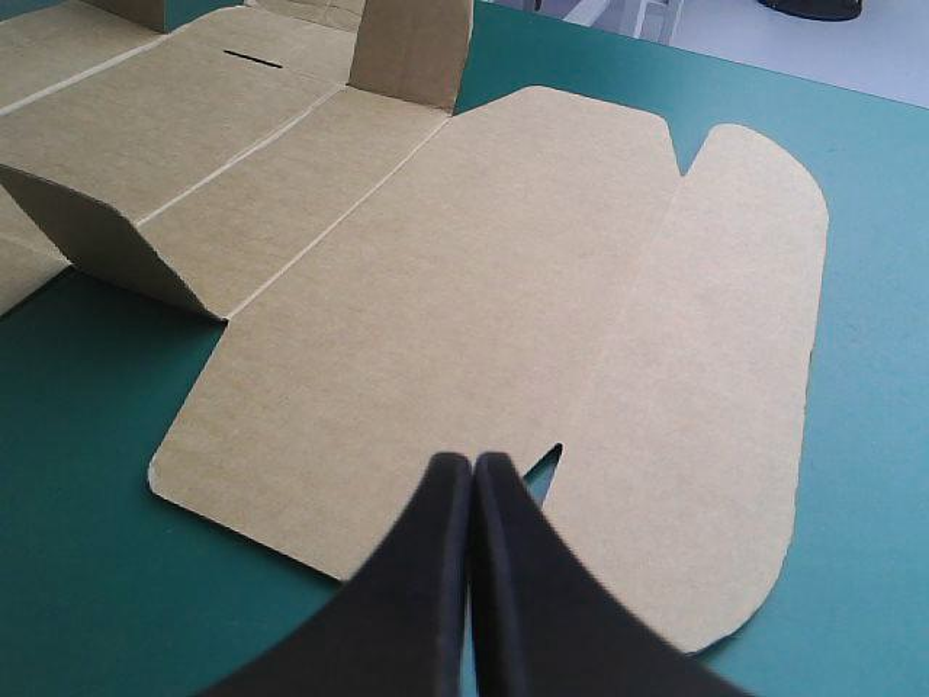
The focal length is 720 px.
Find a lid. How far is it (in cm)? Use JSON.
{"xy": [437, 291], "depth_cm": 40.8}
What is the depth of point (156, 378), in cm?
34.5
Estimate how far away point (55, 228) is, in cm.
36.1
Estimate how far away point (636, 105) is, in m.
0.606
